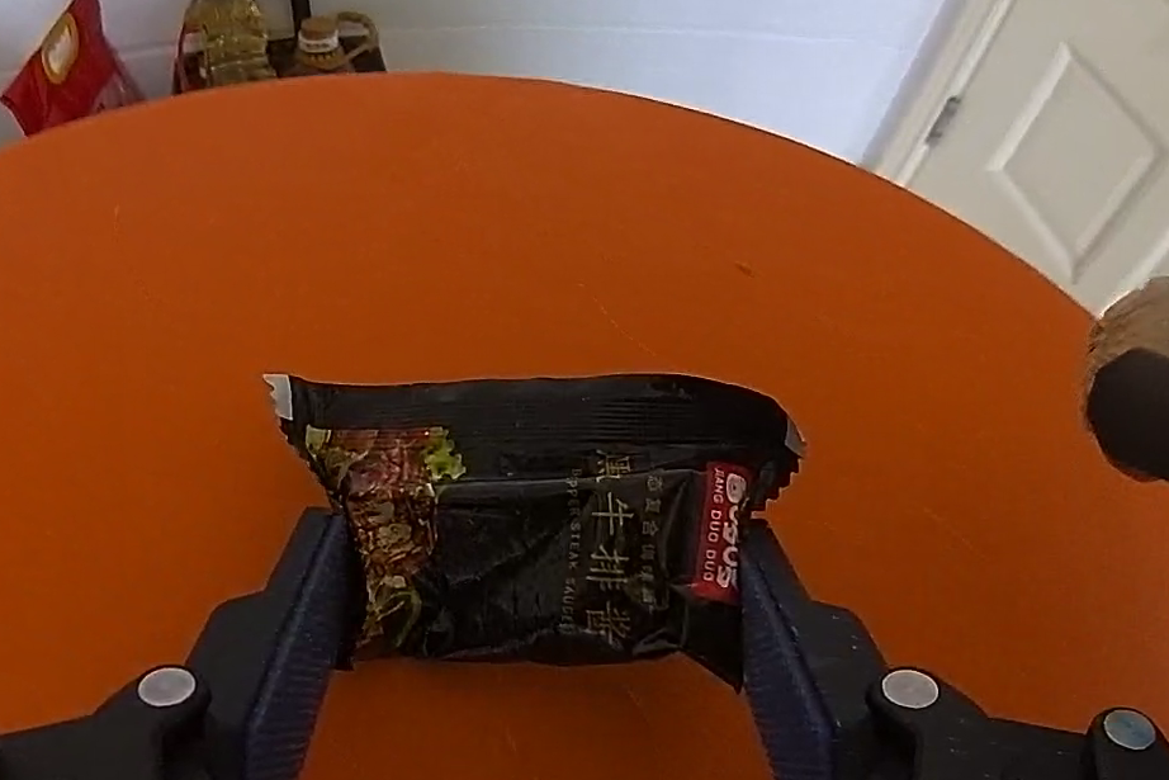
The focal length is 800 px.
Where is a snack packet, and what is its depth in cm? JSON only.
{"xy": [76, 79], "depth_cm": 75.9}
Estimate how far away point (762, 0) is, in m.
1.04
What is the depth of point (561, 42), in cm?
101.2
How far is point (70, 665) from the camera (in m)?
0.12
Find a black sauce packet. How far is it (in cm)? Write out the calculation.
Position in the image: (520, 520)
Edges: (514, 659), (537, 379)
Size in the image = sqrt((537 - 514)^2 + (659 - 379)^2) = 281 px
Real size ≈ 4.4 cm
Depth = focal length * real size / size in the image = 800 * 4.4 / 281 = 12.5 cm
